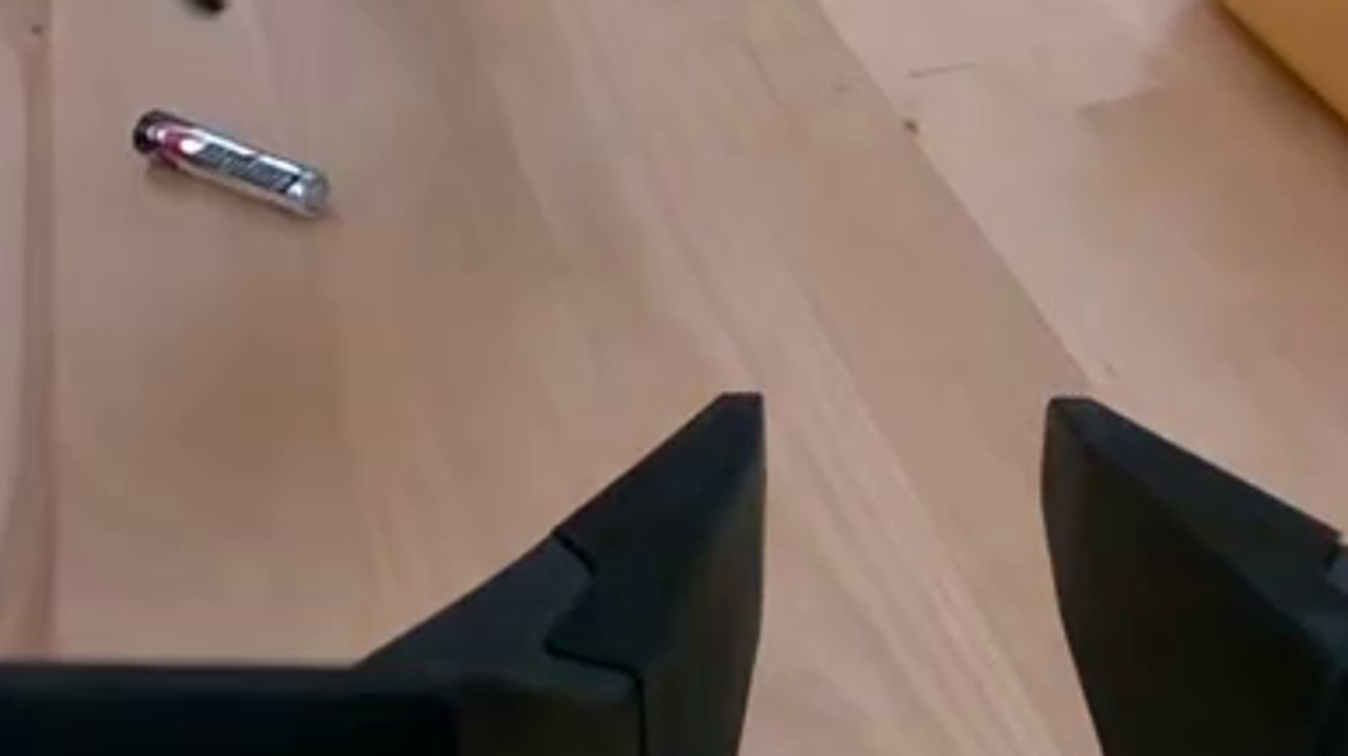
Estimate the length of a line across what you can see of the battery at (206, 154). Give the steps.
Real size ≈ 4.4 cm
Opposite edges: (133, 128), (327, 198)
Apparent size = √((327 − 133)² + (198 − 128)²) = 206 px
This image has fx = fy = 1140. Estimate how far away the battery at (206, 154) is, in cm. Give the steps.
Depth = focal length × real size ÷ apparent size = 1140 × 4.4 ÷ 206 = 24.3 cm
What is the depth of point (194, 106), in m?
0.254
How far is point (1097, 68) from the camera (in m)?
0.306
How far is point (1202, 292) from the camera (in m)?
0.252
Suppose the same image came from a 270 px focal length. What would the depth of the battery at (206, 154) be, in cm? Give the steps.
Depth = focal length × real size ÷ apparent size = 270 × 4.4 ÷ 206 = 5.8 cm
